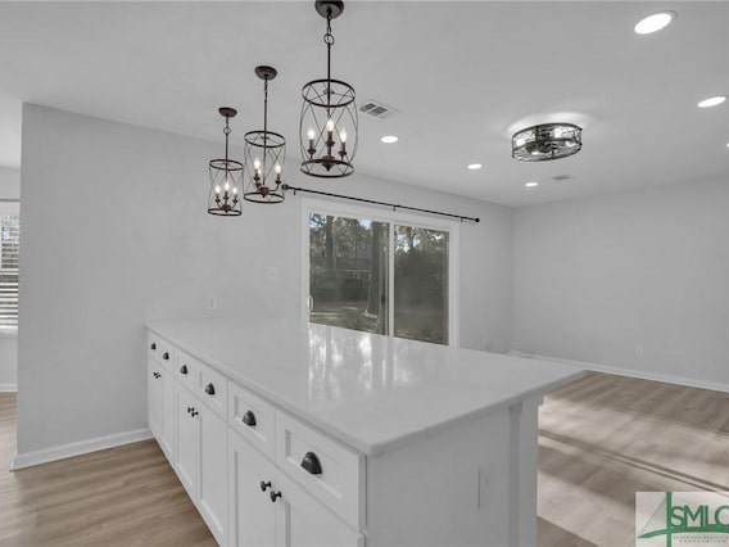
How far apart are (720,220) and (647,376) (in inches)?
79.7

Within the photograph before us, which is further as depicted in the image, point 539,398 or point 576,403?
point 576,403

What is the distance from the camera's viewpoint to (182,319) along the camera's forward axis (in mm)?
3189

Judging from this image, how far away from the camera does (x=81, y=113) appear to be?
280 centimetres

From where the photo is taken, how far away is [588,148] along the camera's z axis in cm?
361

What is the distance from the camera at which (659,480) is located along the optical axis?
8.04 feet

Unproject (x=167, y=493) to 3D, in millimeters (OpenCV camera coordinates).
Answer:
(-1129, 1259, 2231)

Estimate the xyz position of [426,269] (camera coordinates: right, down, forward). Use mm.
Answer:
(849, -61, 5425)

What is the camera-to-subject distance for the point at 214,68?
2.20 m

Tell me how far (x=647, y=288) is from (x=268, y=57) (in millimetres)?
5245

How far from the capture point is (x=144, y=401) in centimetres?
304

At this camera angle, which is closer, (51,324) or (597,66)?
(597,66)

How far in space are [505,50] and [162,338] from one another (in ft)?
8.64

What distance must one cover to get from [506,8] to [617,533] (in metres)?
2.52

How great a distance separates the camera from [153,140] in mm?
3088

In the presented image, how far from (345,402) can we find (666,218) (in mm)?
5504

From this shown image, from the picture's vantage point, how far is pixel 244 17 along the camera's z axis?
70.1 inches

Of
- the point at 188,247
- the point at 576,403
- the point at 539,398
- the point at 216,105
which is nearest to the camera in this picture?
the point at 539,398

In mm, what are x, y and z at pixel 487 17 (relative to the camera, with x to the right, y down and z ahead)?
(555, -1162, 1801)

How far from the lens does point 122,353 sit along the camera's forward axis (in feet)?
9.71

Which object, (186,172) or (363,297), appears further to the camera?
(363,297)

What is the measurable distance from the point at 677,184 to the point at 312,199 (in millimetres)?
4426

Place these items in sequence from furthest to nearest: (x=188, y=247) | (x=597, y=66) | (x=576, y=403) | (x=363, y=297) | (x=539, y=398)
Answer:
(x=363, y=297)
(x=576, y=403)
(x=188, y=247)
(x=597, y=66)
(x=539, y=398)
